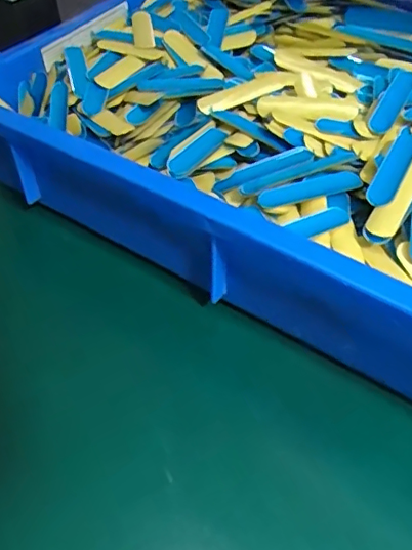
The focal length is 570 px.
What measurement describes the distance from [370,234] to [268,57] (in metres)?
0.181

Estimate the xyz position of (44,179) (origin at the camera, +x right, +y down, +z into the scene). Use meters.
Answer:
(-0.104, -0.061, 0.357)

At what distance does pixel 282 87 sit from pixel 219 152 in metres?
0.075

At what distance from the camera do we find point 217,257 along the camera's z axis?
0.967 feet

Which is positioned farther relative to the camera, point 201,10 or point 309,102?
point 201,10

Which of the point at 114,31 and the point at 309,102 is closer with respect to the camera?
the point at 309,102

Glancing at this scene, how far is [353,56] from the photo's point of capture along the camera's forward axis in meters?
0.403

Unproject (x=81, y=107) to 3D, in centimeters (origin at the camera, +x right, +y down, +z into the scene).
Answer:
(-8.4, -11.3, 36.9)

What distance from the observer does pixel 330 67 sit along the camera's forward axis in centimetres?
41.1

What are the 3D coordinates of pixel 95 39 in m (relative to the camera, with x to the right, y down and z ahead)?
(-0.088, -0.187, 0.431)

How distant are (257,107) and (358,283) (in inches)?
6.70

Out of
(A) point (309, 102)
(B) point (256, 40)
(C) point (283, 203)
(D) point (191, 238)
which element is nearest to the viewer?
(D) point (191, 238)

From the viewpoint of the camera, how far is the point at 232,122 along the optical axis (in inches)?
14.65

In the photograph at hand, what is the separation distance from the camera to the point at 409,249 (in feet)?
0.984

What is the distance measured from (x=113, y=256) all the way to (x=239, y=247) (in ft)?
0.448

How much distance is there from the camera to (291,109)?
0.364 metres

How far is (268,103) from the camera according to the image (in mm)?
369

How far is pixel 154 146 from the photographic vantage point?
0.340 meters

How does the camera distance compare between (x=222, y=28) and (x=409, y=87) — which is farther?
(x=222, y=28)

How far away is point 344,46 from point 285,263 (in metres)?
0.217

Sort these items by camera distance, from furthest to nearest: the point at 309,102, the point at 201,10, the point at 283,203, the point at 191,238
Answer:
the point at 201,10 > the point at 309,102 > the point at 283,203 > the point at 191,238

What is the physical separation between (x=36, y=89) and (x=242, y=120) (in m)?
0.139

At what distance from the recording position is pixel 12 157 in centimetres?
35.0
